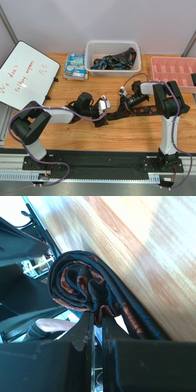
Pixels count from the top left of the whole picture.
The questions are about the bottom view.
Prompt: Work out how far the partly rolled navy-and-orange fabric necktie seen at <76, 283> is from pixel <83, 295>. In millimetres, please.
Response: 11 mm

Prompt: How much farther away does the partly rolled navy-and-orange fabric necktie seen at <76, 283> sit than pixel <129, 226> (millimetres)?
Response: 70 mm

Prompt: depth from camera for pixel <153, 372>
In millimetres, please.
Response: 31 mm

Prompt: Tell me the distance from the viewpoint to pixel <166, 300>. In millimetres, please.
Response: 72 mm

